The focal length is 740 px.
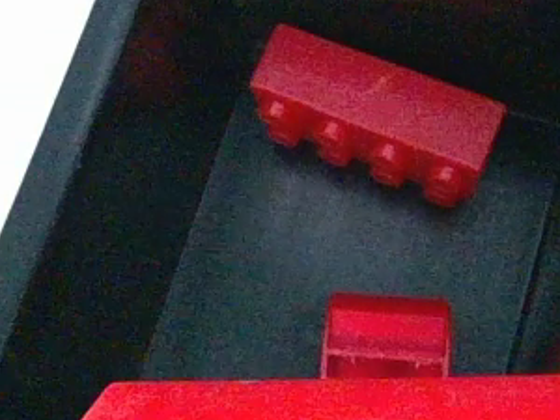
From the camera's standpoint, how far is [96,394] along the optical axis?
0.186 meters

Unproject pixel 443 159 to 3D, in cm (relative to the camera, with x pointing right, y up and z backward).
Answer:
(4.1, 1.3, -18.3)

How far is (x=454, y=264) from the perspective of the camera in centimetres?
20.6

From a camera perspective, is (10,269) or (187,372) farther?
(187,372)

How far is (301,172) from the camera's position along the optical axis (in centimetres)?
21.9

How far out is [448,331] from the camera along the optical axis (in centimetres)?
18.1

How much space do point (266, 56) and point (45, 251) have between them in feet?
0.263

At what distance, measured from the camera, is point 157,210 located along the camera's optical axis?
0.191 meters

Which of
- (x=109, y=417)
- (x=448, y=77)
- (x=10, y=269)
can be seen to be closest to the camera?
(x=109, y=417)

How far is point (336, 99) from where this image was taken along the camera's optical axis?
0.617 feet

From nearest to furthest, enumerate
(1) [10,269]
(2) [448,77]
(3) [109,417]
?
1. (3) [109,417]
2. (1) [10,269]
3. (2) [448,77]

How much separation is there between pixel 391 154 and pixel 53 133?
0.083 m

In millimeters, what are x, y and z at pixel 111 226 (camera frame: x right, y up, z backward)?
(-37, -4, -168)

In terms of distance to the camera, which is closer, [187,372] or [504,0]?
[504,0]

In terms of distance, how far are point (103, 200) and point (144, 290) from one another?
0.043 m

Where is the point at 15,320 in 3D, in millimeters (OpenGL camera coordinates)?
(-49, -21, -142)

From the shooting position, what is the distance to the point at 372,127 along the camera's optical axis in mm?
185

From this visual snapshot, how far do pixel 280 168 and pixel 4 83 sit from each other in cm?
9.6

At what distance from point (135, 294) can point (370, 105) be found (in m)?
0.077

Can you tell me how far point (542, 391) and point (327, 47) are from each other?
0.421ft

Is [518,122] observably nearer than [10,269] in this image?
No

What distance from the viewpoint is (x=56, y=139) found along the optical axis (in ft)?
0.485

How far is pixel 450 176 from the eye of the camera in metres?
0.185
